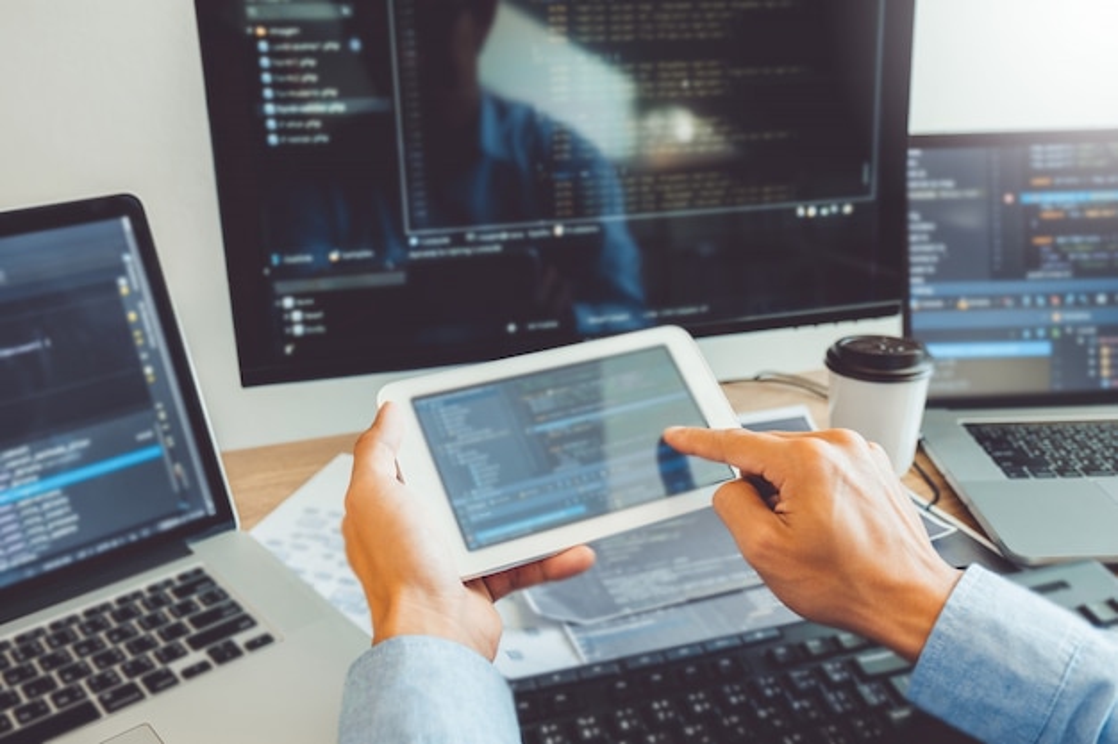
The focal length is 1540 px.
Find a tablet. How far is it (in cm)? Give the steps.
Position in the image: (558, 445)
Endpoints: (408, 480), (729, 405)
Size in the image = sqrt((729 - 408)**2 + (480 - 405)**2) = 330 px
Physical size ~ 21.7 cm
Distance = focal length * physical size / size in the image = 1540 * 21.7 / 330 = 101.3 cm
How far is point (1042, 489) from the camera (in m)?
1.10
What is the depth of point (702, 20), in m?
1.07
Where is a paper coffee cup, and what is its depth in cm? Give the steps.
Position in the image: (879, 391)
Endpoints: (859, 336), (906, 471)
Size in the image = sqrt((906 - 859)**2 + (471 - 336)**2) = 143 px
Physical size ~ 10.3 cm
Distance = focal length * physical size / size in the image = 1540 * 10.3 / 143 = 110.9 cm
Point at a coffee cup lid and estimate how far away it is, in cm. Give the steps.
Position in the image: (879, 359)
Endpoints: (827, 355), (931, 361)
Size in the image = sqrt((931 - 827)**2 + (361 - 355)**2) = 104 px
Physical size ~ 7.4 cm
Distance = focal length * physical size / size in the image = 1540 * 7.4 / 104 = 109.6 cm
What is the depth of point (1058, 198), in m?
1.18
